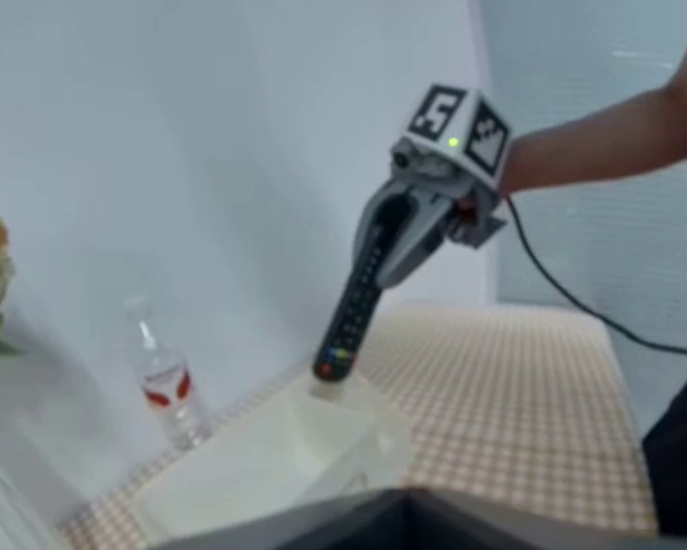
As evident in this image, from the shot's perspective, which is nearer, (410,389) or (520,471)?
(520,471)

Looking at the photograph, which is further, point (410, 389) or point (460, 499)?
point (410, 389)

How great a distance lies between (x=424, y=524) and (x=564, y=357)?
1.703 ft

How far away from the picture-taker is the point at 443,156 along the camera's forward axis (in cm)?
23.8

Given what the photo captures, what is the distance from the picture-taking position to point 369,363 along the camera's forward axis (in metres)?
0.535

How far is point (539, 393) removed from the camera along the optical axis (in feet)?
1.098

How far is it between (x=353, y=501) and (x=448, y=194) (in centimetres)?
23.8

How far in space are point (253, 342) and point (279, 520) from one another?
47.3cm

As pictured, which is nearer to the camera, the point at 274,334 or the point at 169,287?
the point at 169,287

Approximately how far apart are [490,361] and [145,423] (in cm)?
57.7

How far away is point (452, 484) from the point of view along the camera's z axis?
0.736ft

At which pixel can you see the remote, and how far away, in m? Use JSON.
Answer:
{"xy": [353, 311], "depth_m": 0.269}

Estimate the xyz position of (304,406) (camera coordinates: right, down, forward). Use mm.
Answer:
(-44, 133, 275)

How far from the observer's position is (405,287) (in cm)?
91.9

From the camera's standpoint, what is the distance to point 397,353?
1.819 ft

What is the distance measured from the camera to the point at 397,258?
251 mm

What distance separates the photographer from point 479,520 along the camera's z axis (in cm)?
5.3

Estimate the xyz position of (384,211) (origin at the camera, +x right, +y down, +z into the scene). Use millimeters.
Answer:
(40, -66, 297)
